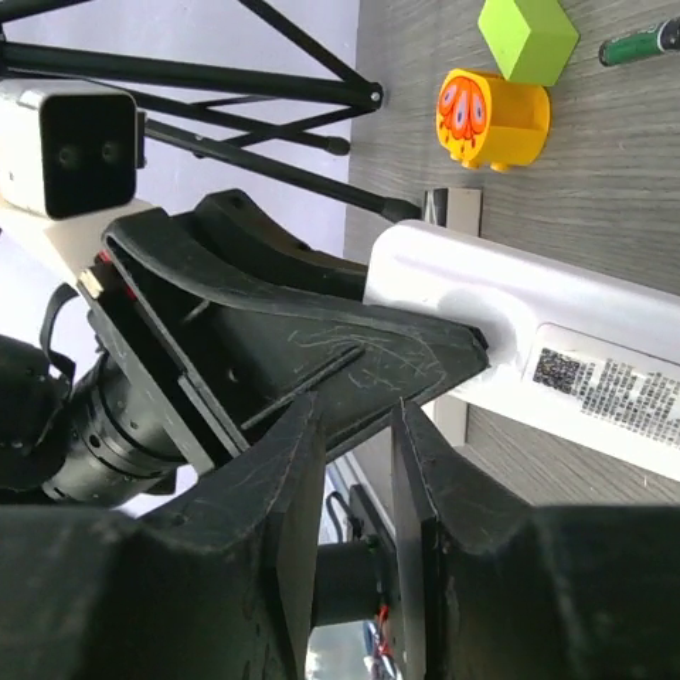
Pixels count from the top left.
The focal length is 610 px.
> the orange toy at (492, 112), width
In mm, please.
38
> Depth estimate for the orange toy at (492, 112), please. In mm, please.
274
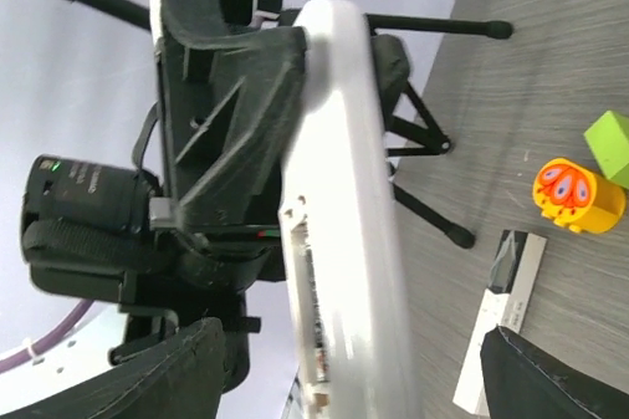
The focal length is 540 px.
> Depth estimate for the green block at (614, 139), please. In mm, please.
366
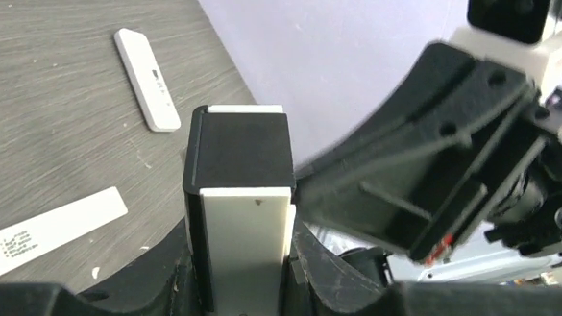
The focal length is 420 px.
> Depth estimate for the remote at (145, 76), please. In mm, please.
492
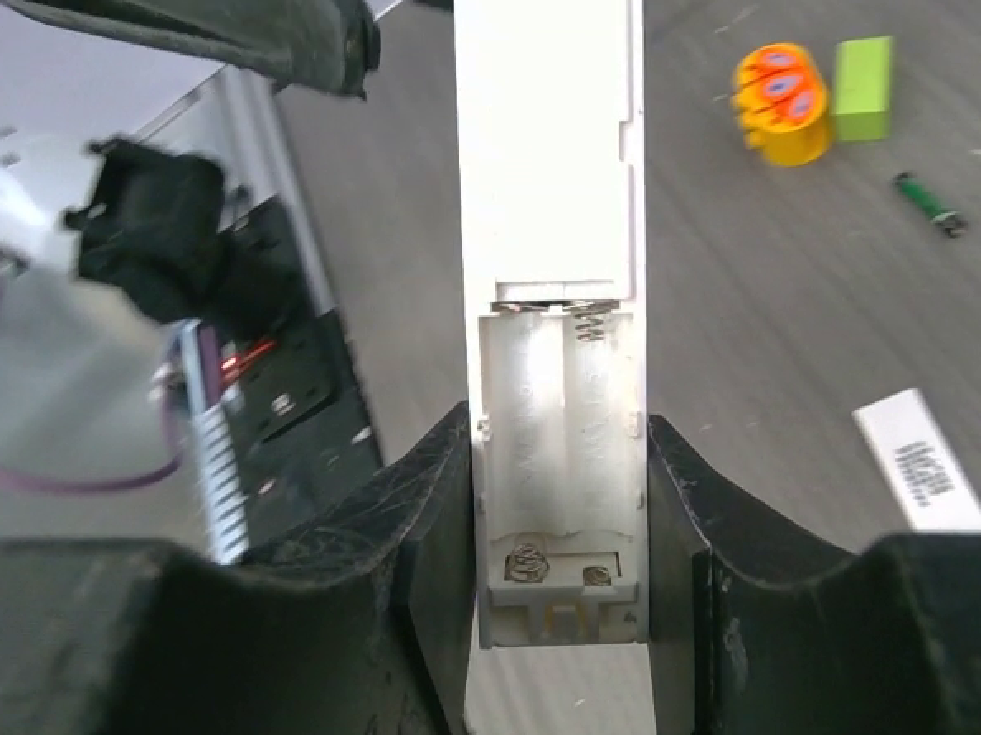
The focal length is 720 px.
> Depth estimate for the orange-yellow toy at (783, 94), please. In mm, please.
383
